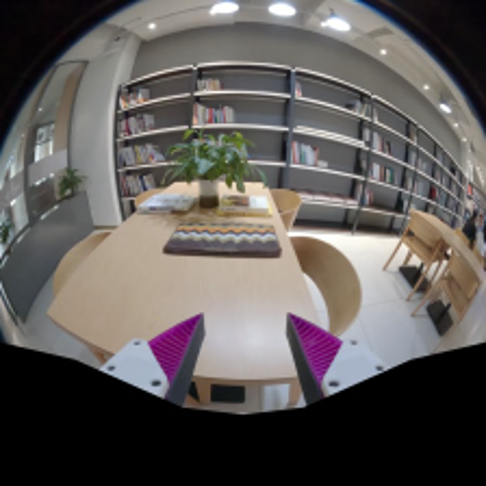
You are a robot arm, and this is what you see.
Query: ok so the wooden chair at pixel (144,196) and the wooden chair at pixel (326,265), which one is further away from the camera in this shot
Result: the wooden chair at pixel (144,196)
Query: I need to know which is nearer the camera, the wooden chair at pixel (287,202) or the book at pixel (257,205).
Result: the book
